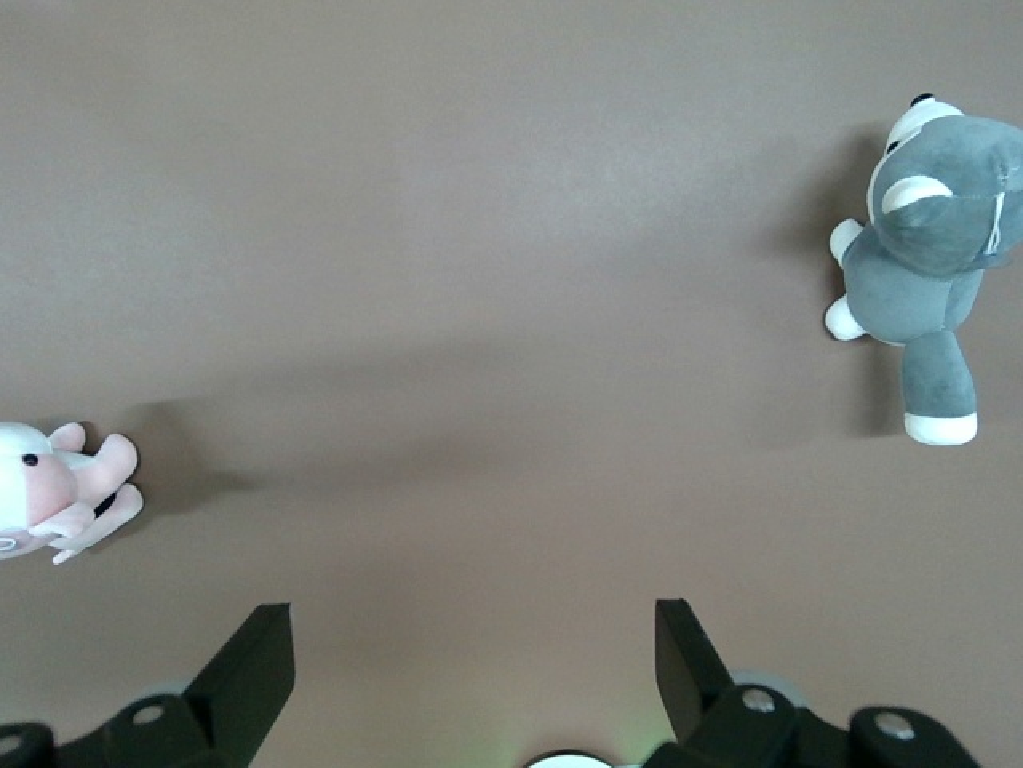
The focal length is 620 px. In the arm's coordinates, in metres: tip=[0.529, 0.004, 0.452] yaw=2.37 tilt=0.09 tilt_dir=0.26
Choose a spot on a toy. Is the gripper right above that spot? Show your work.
Toy: at (947, 183)
Where the gripper would land: (521, 357)
Offset right in the picture ≈ 0.297 m
Offset up in the picture ≈ 0.144 m
Picture right, in the arm's axes = (cos(yaw), sin(yaw)) = (cos(2.37), sin(2.37)) = (-0.717, 0.697)
Picture up, in the arm's axes = (-sin(yaw), cos(yaw)) = (-0.697, -0.717)
Move = offset right × picture right + offset up × picture up = 0.297 × (-0.717, 0.697) + 0.144 × (-0.697, -0.717) = (-0.313, 0.104) m
Goal = tip + move = (0.529, 0.004) + (-0.313, 0.104) = (0.216, 0.108) m
Length of the move = √((-0.313)² + 0.104²) = 0.330 m
Lined up (within 0.02 m)? 0.330 ≥ 0.02, so no
